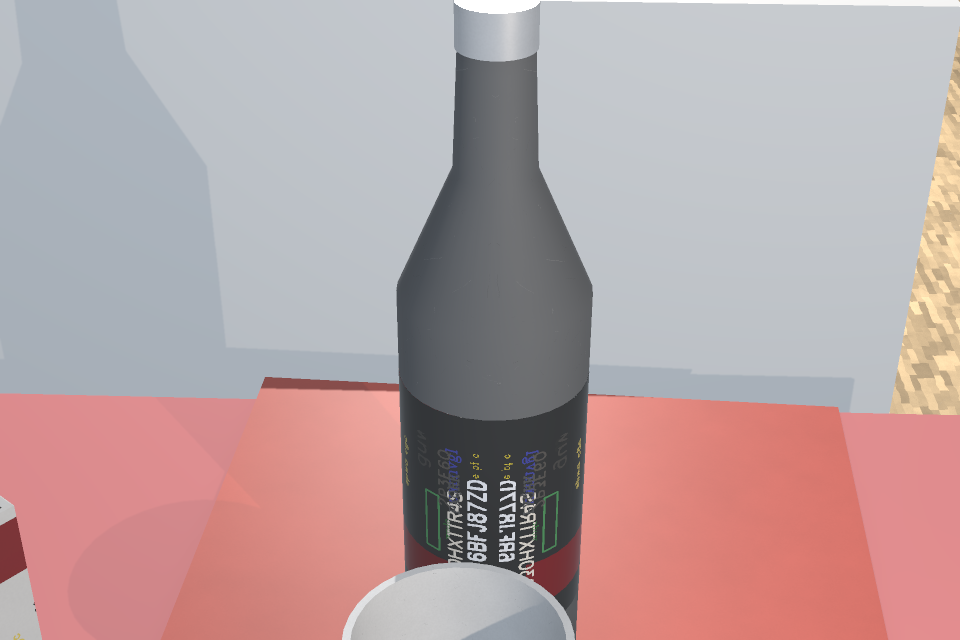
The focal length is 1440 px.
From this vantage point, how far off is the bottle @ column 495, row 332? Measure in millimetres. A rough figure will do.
523
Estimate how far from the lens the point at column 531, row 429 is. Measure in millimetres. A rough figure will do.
547
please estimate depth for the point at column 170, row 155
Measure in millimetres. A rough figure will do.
1009
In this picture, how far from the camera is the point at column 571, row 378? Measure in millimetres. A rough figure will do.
549
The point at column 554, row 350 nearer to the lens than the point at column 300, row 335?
Yes
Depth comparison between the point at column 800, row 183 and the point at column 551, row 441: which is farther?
point at column 800, row 183
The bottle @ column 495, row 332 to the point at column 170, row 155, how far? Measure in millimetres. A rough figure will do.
548
